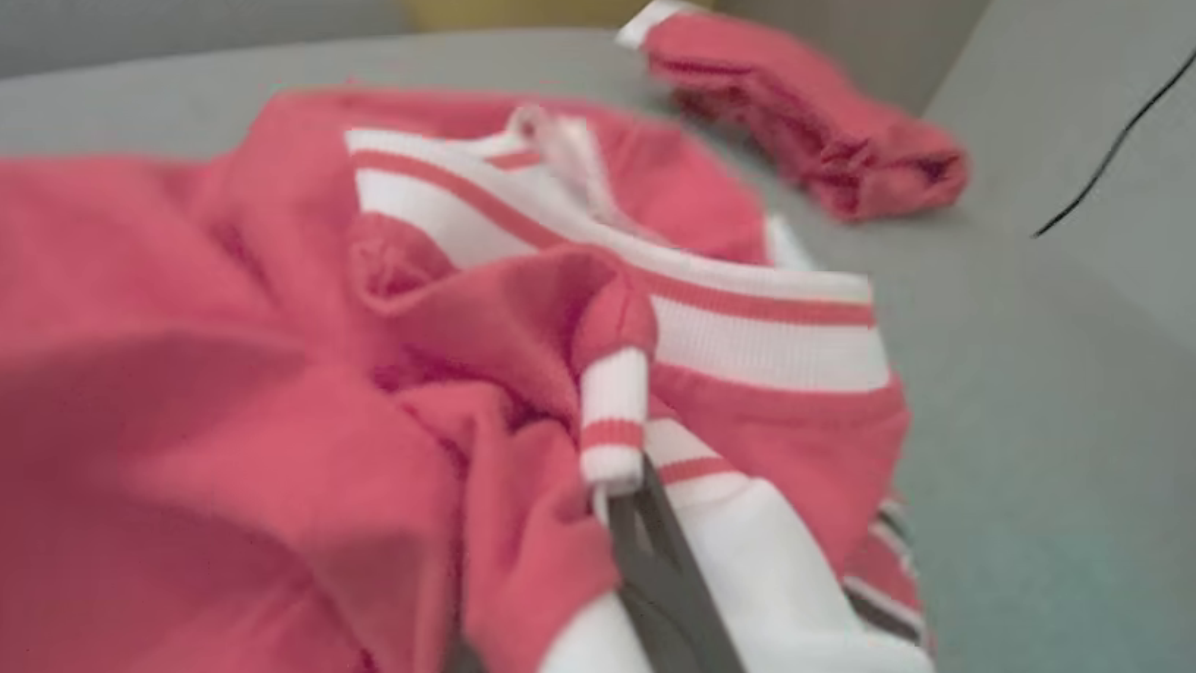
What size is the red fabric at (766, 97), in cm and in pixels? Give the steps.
Physical span ≈ 17.4 cm
Edges: (651, 26), (942, 206)
Span in the image = √((942 - 651)² + (206 - 26)²) = 342 px
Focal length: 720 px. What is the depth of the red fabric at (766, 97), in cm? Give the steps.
Depth = focal length × physical span / span in the image = 720 × 17.4 / 342 = 36.6 cm
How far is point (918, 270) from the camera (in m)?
0.346
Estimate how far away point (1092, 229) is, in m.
0.815
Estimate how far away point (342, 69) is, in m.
0.324
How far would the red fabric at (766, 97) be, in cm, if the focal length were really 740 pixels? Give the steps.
Depth = focal length × physical span / span in the image = 740 × 17.4 / 342 = 37.6 cm
